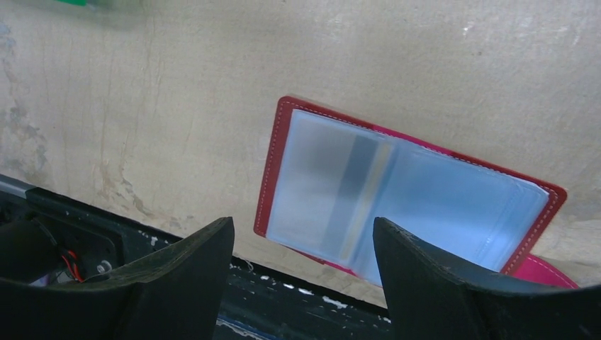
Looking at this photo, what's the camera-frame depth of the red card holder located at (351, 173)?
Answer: about 183 mm
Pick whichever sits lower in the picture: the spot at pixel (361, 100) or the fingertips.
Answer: the fingertips
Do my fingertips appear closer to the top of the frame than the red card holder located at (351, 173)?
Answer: no
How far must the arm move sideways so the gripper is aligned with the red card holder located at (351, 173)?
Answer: right: 29 mm
